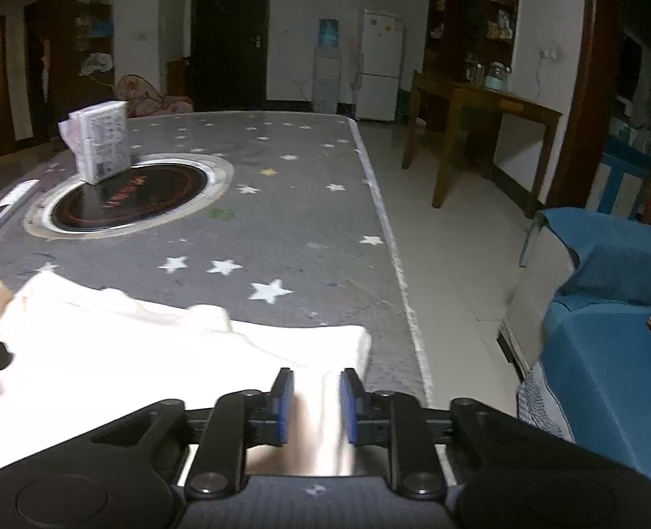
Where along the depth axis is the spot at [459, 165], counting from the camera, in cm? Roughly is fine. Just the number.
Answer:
303
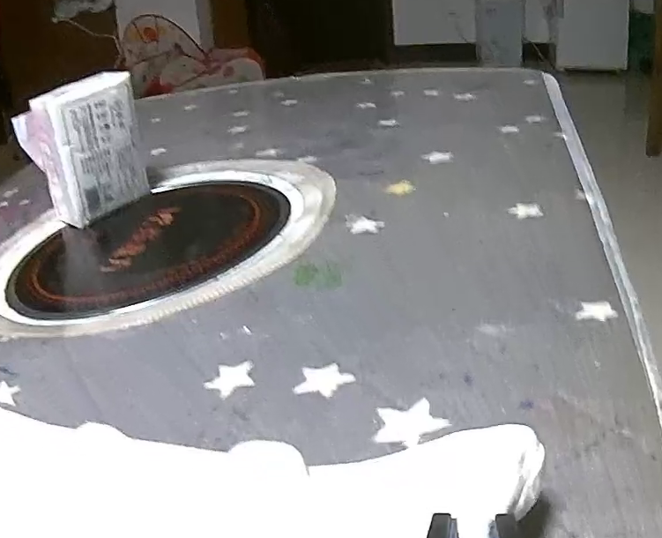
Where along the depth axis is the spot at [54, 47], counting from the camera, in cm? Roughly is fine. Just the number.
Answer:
359
